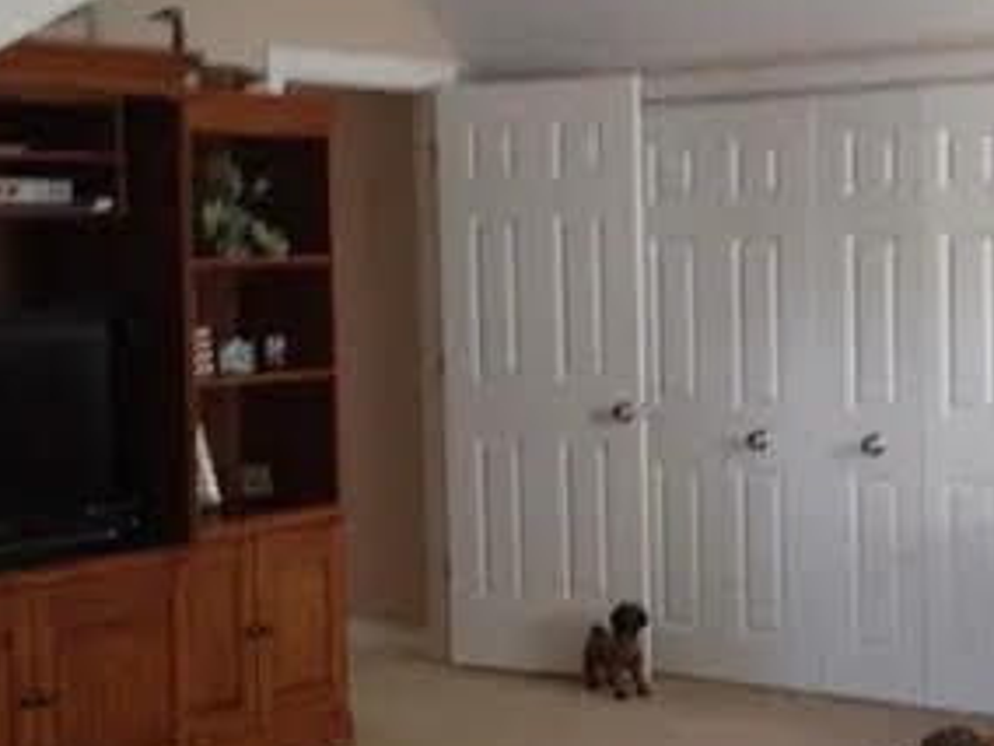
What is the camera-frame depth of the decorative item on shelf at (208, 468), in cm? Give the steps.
Edge pixels: (200, 422), (209, 514)
Real size across the view ~ 25.0 cm
Size in pixels = sqrt((209 - 200)**2 + (514 - 422)**2) = 92 px
Focal length ~ 2030 px
Depth = focal length * real size / size in pixels = 2030 * 25.0 / 92 = 551.6 cm
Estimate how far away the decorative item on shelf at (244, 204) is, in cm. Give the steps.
Edge pixels: (229, 151), (229, 257)
Real size across the view ~ 29.3 cm
Size in pixels = 257 - 151 = 106 px
Depth = focal length * real size / size in pixels = 2030 * 29.3 / 106 = 561.1 cm
